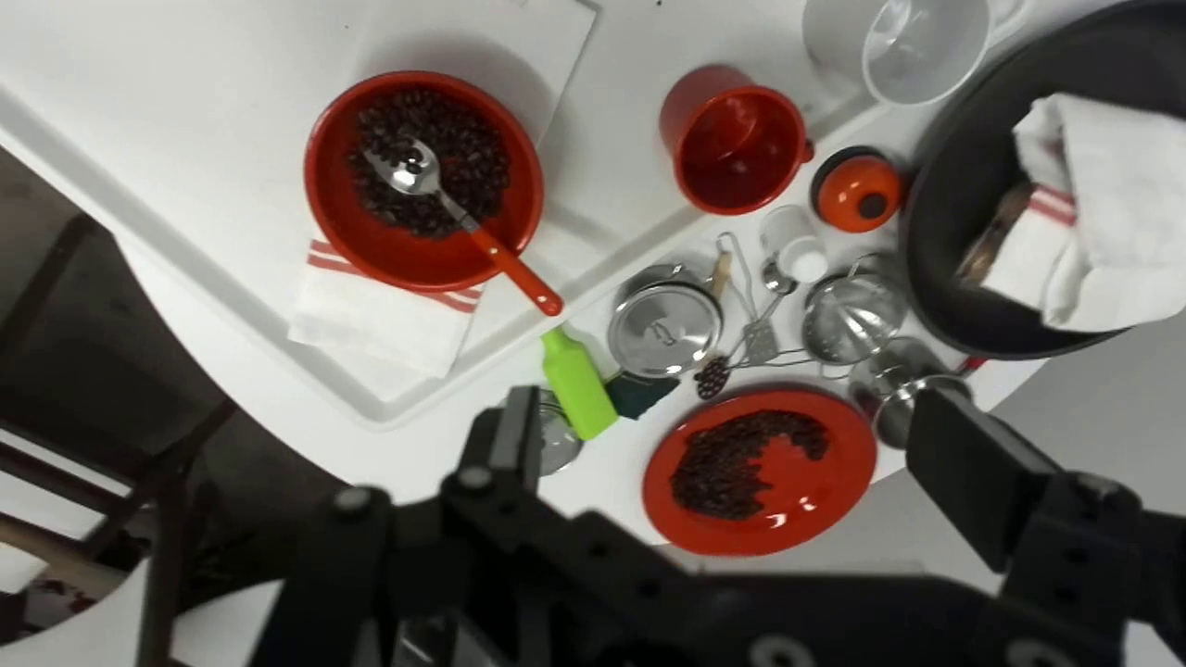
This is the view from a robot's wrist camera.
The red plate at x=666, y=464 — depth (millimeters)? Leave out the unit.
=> 669
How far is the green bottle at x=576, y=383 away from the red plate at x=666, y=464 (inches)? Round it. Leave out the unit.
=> 6
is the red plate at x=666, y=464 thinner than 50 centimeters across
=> Yes
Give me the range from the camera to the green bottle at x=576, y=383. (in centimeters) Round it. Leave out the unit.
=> 58
